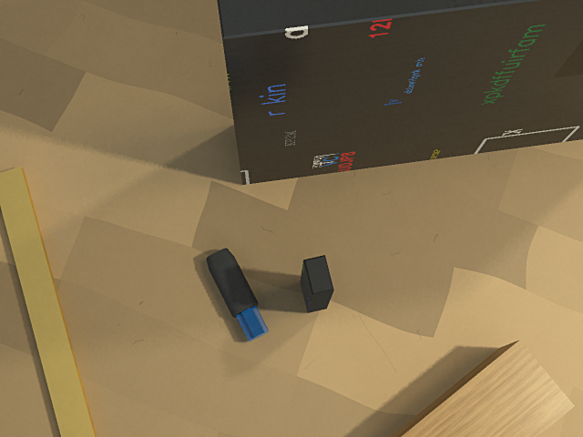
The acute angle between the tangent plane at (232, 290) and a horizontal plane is 2 degrees.
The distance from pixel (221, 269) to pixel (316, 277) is 0.068 m.
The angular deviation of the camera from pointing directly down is 15 degrees.
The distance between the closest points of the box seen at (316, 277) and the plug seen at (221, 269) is 0.023 m.
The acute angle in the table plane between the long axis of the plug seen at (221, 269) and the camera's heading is 31 degrees.
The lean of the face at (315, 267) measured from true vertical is 90 degrees.
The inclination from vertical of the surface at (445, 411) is 90 degrees.
